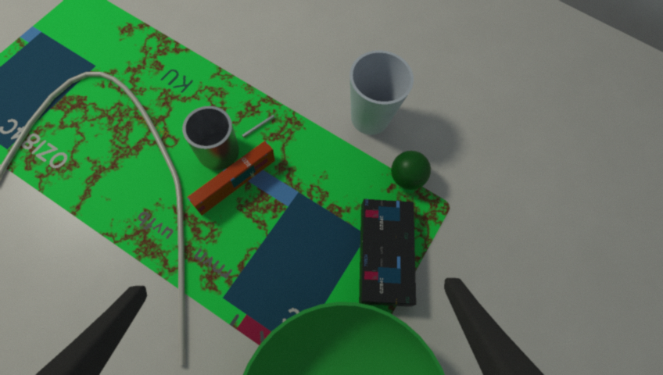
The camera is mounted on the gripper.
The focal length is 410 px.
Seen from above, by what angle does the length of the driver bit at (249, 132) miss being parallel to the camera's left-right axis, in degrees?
39
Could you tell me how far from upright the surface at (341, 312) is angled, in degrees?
23
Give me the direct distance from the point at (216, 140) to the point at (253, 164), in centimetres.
7
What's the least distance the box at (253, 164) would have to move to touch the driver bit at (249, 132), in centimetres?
3
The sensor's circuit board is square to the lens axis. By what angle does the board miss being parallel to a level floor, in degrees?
21
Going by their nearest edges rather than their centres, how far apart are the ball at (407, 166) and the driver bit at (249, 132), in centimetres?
15
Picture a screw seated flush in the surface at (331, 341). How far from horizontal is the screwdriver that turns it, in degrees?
59
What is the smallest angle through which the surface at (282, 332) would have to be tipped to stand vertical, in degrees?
19
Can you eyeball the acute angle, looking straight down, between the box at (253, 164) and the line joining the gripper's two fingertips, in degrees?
40
